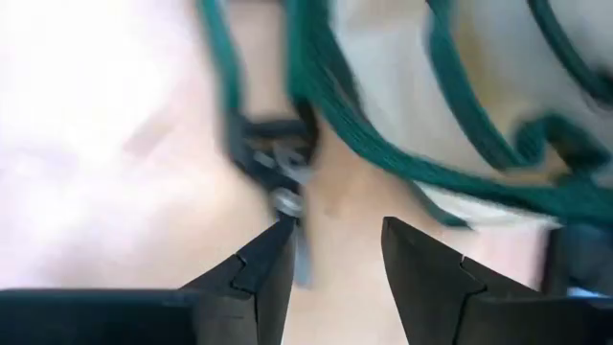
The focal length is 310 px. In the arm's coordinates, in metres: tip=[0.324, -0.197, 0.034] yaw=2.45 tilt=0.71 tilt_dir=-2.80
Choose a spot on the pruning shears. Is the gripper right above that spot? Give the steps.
Pruning shears: pixel (278, 177)
Spot straight below the gripper: (297, 235)
Error right in the image ≈ -0.012 m
Error up in the image ≈ 0.026 m
Image right, in the arm's axes = (cos(yaw), sin(yaw)) = (cos(2.45), sin(2.45)) = (-0.770, 0.638)
Image up, in the arm's axes = (-sin(yaw), cos(yaw)) = (-0.638, -0.770)
Move = error right · image right + error up · image up = -0.012 · (-0.770, 0.638) + 0.026 · (-0.638, -0.770) = (-0.007, -0.028) m
New position = tip + move = (0.324, -0.197) + (-0.007, -0.028) = (0.317, -0.225) m
Length of the move = √((-0.007)² + (-0.028)²) = 0.029 m
Lined up (within 0.02 m)? 0.029 ≥ 0.02, so no
